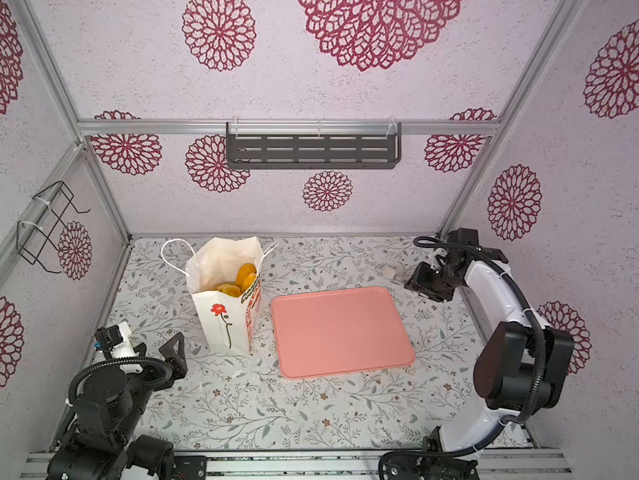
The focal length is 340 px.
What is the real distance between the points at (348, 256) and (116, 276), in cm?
81.9
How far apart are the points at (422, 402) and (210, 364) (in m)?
0.567
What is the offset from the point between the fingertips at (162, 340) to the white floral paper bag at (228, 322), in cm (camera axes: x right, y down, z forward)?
11.1, -1.0, 16.1
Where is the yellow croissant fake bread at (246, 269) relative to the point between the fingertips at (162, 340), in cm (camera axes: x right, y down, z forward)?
14.8, -14.1, 27.7
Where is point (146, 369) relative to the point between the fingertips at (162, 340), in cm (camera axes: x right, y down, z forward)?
0.6, 2.7, -10.2
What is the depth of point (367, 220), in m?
1.253
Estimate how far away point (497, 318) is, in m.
0.538
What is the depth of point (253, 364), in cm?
93.0
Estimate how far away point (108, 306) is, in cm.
106.8
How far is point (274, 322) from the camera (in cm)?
99.9
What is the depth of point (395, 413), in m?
0.845
